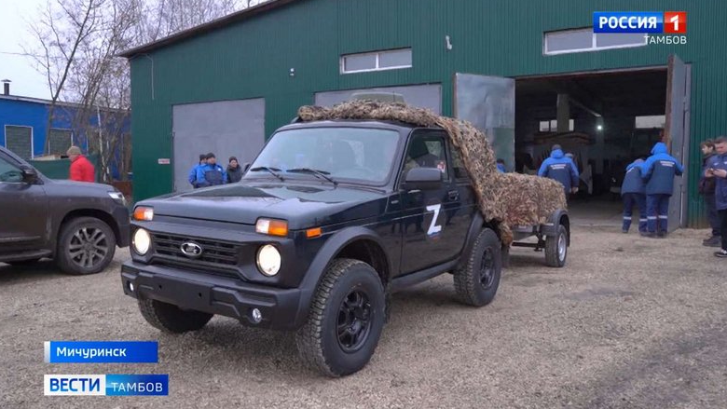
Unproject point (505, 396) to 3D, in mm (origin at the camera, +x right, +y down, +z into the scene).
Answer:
(961, 1298, 4063)

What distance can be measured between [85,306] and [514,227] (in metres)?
5.15

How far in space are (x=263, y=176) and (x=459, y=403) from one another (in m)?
2.59

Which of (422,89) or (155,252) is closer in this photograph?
(155,252)

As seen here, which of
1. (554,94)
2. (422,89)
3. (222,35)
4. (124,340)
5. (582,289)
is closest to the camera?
(124,340)

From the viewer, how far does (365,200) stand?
453cm

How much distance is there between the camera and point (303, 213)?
397 centimetres

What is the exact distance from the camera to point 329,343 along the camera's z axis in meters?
4.10

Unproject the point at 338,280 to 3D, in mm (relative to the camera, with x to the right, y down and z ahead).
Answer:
(-171, 530, 4165)

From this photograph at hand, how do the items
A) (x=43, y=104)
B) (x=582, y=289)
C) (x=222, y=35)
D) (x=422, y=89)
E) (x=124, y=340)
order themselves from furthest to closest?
(x=43, y=104) → (x=222, y=35) → (x=422, y=89) → (x=582, y=289) → (x=124, y=340)

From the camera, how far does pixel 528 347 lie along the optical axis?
5.05m

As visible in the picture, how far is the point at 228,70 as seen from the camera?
62.5 ft

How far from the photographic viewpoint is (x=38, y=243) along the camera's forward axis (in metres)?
7.64

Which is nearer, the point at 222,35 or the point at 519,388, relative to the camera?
the point at 519,388

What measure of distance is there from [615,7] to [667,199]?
468 centimetres

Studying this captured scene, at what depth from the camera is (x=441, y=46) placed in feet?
51.9

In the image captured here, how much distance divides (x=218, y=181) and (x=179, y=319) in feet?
26.8

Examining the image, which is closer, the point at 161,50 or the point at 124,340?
the point at 124,340

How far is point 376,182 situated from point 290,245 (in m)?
1.30

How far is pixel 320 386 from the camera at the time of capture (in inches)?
165

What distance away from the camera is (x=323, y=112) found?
19.5 feet

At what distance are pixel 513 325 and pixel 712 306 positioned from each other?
2414 millimetres

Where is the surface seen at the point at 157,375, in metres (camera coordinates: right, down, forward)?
(-1.44, 1.20, 4.20)
